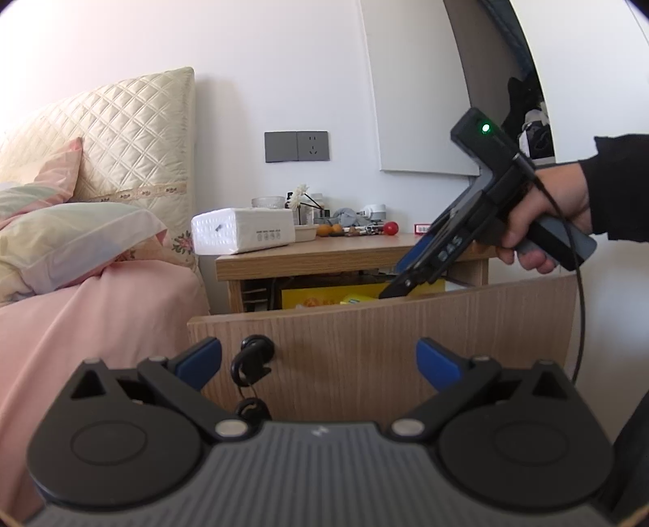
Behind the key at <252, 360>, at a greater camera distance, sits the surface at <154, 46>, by 42.7 cm.
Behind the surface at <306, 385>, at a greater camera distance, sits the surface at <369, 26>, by 48.6 cm.
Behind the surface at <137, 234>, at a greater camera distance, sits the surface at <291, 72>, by 31.3 cm.
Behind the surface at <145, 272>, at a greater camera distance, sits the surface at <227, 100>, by 27.8 cm.
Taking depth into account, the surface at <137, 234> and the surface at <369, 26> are 86.9 cm apart.
